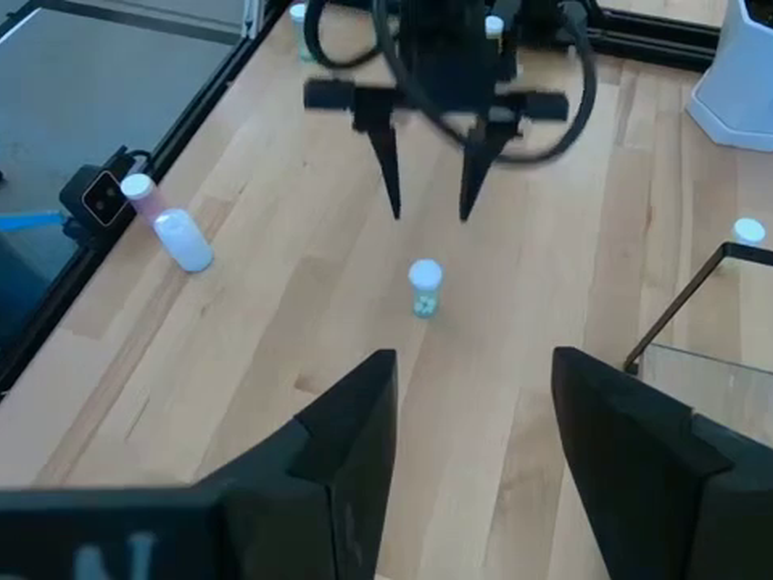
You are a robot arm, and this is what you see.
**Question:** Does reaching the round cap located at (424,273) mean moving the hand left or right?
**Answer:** left

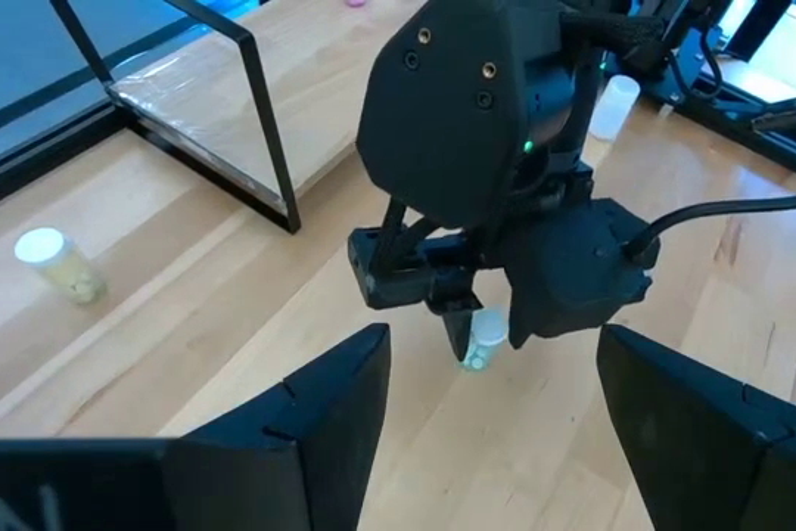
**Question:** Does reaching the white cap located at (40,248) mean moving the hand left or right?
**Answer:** left

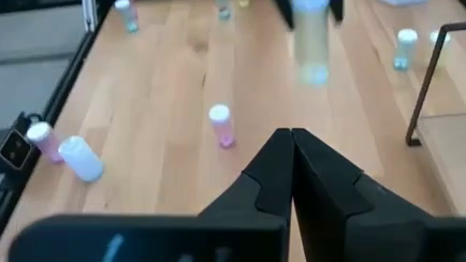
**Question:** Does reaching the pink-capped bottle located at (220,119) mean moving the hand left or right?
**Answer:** left

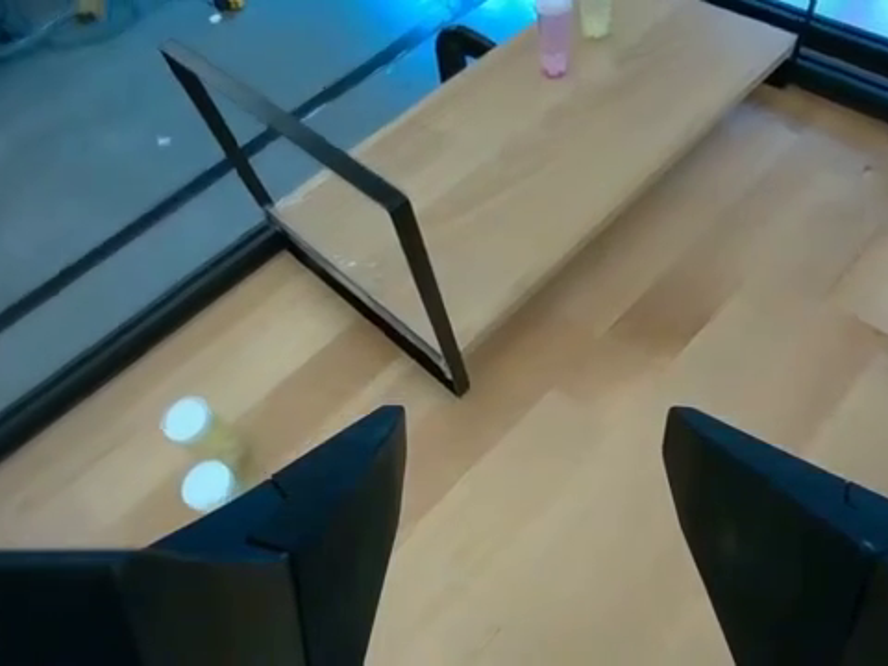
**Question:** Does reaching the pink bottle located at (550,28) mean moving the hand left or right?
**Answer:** right

